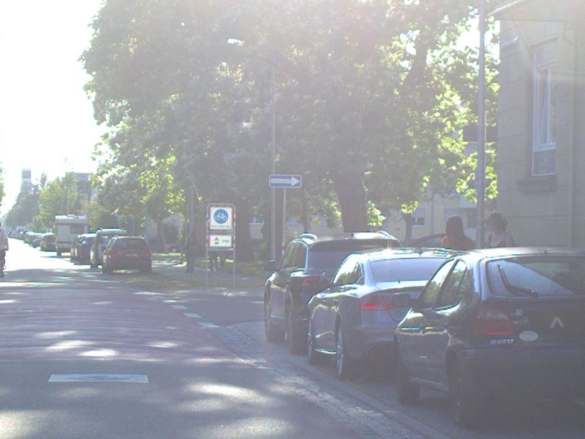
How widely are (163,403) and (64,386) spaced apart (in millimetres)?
2247

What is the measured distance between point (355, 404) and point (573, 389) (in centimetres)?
346

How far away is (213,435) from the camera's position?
50.2 ft

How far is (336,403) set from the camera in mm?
19243

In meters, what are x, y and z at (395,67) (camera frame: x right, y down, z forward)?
(3.20, -4.70, 65.11)

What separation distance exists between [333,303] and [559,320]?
840cm

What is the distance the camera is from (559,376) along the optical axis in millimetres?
15906

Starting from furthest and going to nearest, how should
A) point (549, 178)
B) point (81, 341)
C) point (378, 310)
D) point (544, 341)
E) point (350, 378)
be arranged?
point (549, 178) > point (81, 341) > point (350, 378) > point (378, 310) > point (544, 341)

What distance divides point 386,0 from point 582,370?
51687mm

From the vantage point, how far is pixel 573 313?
52.1ft

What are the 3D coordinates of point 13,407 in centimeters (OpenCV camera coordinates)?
(-236, 158, 1757)

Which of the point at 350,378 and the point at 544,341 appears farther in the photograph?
the point at 350,378

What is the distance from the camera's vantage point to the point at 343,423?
55.6 feet

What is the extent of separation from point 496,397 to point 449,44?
39.7 m

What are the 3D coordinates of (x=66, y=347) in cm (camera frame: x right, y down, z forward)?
(-293, 165, 2695)

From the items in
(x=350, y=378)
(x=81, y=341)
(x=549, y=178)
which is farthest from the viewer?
(x=549, y=178)

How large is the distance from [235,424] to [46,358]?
8.84m

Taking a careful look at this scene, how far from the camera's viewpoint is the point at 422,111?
58.7 metres

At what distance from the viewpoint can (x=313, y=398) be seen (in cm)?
1947

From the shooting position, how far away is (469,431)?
16.4 m

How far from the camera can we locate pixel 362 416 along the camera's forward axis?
1784 cm

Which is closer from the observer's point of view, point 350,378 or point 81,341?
point 350,378
